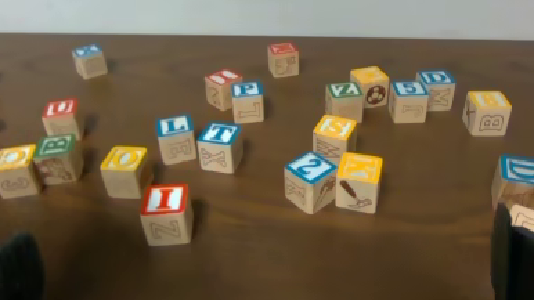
Query: In the picture, is moving to the wooden cube at (165,214) from the centre a move towards or away from the left edge?
(1) towards (2) away from
Result: (1) towards
Query: Mirror the photo across its vertical centre line. From the J-marked block at (522,181), which way is the wooden cube at (165,214) now, right or left?
(1) right (2) left
Result: (1) right
Query: Is the J-marked block at (522,181) lost if only the right half of the frame is kept?
(1) no (2) yes
Result: (1) no
